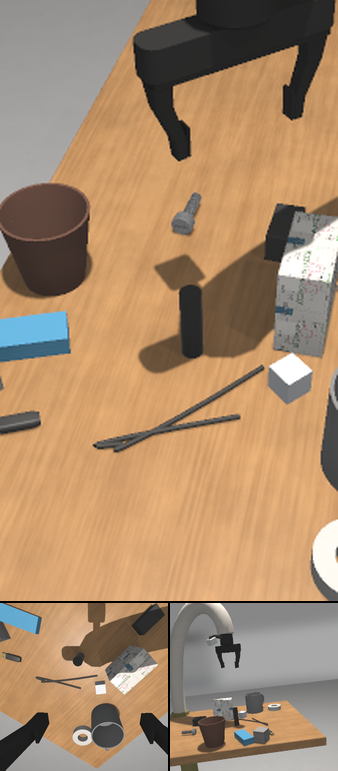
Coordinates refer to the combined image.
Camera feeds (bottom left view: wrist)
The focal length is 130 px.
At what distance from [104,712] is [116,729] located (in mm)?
73

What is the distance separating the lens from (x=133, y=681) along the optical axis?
0.806ft

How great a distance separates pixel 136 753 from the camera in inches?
50.72

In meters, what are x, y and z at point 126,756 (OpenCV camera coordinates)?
(0.455, 0.746, 1.314)

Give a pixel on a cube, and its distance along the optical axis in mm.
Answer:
(100, 687), 329 mm

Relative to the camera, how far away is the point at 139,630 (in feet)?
0.89

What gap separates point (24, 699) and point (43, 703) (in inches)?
2.15

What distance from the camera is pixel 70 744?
0.44 meters

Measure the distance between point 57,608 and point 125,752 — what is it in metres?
1.42

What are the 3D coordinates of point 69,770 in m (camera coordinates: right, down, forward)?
(-0.163, 0.927, 1.425)

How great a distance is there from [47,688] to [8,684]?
0.353ft

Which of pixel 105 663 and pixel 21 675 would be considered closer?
pixel 105 663

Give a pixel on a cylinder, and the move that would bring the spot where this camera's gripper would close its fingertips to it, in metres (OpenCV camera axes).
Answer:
(78, 659), offset (-0.019, -0.084, 0.144)

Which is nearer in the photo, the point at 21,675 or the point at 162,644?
the point at 162,644

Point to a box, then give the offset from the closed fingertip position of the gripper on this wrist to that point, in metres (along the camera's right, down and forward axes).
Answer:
(130, 668), offset (0.080, -0.064, 0.123)

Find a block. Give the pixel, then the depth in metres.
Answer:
(148, 620), 0.258 metres

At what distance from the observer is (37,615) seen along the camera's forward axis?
0.30 meters

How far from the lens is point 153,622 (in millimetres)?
259

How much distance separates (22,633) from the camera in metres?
0.32

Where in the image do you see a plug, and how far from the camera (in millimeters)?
[11, 657], 331 millimeters

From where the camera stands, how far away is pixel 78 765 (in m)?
1.39

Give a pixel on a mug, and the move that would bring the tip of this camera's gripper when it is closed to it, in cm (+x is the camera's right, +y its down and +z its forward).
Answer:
(106, 731), offset (6.0, 10.5, 26.3)
